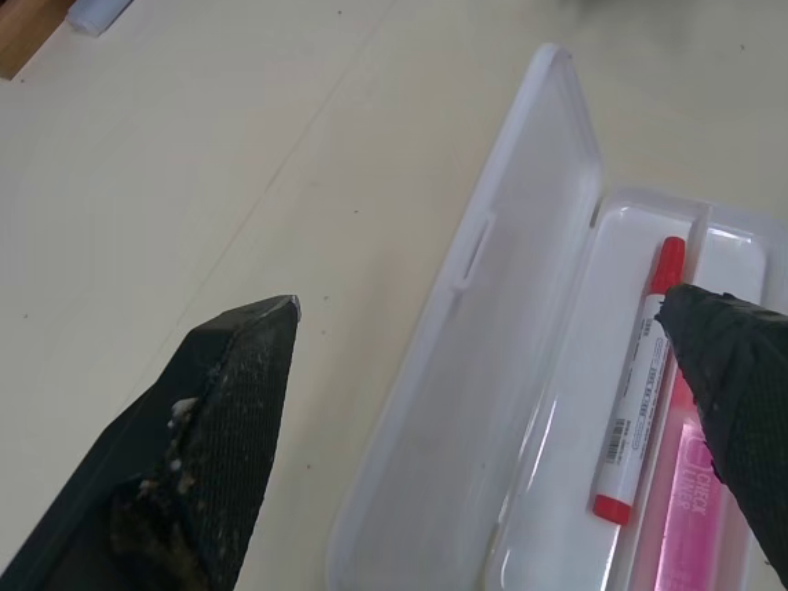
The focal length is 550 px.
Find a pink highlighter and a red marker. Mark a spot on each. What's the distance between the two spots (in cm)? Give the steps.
Pink highlighter: at (690, 544), depth ≈ 19.4 cm
Red marker: at (623, 456), depth ≈ 20.9 cm
Offset in the image plane ≈ 3.3 cm
Depth offset = 20.9 - 19.4 = 1.5 cm
Straight-line distance = √(offset in the image plane² + depth offset²) = √(3.3² + 1.5²) = 3.6 cm
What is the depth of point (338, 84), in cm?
33.4
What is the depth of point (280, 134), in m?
0.32
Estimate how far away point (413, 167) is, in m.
0.30
